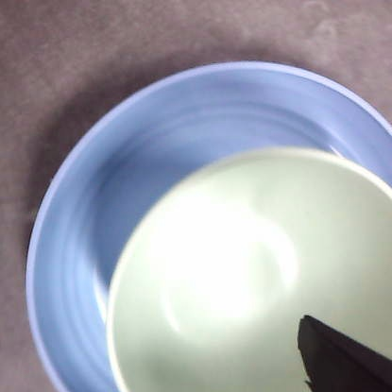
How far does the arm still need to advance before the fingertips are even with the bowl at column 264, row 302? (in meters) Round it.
approximately 0.09 m
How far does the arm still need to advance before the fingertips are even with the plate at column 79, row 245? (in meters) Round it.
approximately 0.08 m
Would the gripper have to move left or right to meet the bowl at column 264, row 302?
right
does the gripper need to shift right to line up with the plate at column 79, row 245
no
